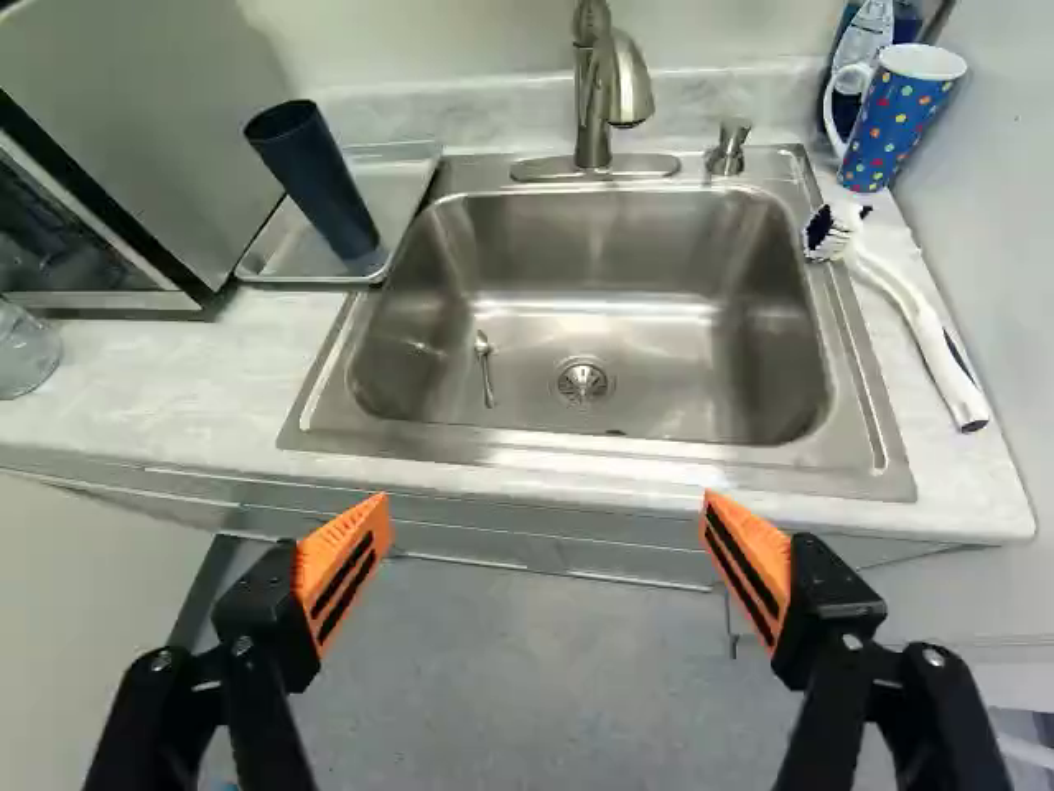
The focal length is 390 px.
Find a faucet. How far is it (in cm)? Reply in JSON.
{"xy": [613, 81], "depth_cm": 35.4}
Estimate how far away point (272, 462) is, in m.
0.425
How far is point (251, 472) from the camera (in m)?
0.426
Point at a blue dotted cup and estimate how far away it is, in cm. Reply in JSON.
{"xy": [913, 78], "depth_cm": 39.8}
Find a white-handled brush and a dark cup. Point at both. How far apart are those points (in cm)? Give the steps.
White-handled brush: at (832, 238), depth ~ 43.7 cm
Dark cup: at (290, 135), depth ~ 42.0 cm
Difference in the image plane ~ 60.6 cm
Depth difference = 43.7 - 42.0 = 1.7 cm
Distance = sqrt(difference in the image plane**2 + depth difference**2) = sqrt(60.6**2 + 1.7**2) = 60.6 cm
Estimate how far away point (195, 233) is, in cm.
48.6
